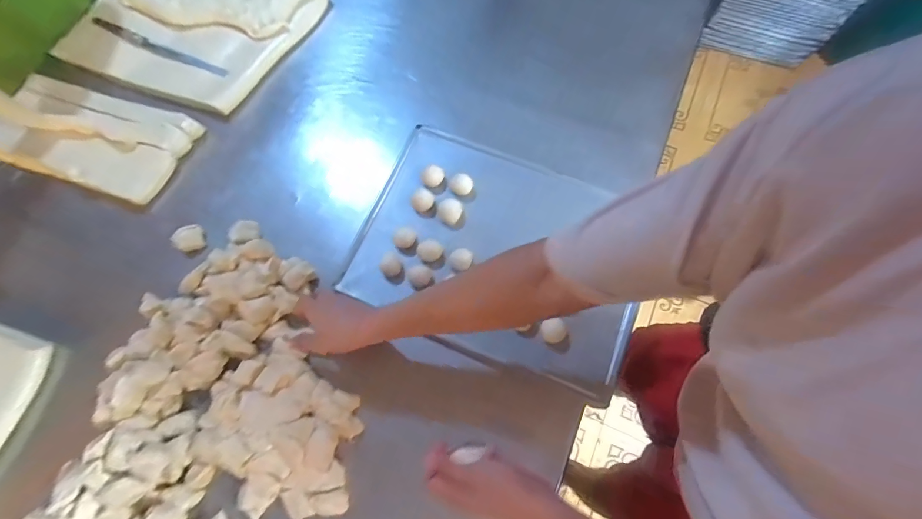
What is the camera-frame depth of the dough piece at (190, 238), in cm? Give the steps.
Edge pixels: (169, 238), (205, 238)
Real size across the view ~ 5.8 cm
Size in the image = 205 - 169 = 36 px
Focal length ~ 390 px
Depth = focal length * real size / size in the image = 390 * 5.8 / 36 = 62.8 cm
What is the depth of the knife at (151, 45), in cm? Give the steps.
Edge pixels: (91, 21), (225, 76)
Real size across the view ~ 26.7 cm
Size in the image = sqrt((225 - 91)**2 + (76 - 21)**2) = 145 px
Depth = focal length * real size / size in the image = 390 * 26.7 / 145 = 71.8 cm
